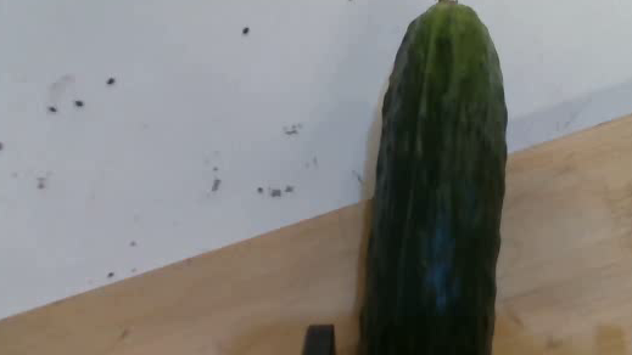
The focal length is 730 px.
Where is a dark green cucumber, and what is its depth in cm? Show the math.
Pixel: (426, 313)
Edge pixels: (371, 223), (498, 235)
Size in pixels = sqrt((498 - 371)^2 + (235 - 223)^2) = 128 px
Physical size: about 4.0 cm
Depth = focal length * physical size / size in pixels = 730 * 4.0 / 128 = 22.8 cm
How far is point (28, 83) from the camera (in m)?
0.303
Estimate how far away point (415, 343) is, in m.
0.212
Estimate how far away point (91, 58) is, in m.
0.302
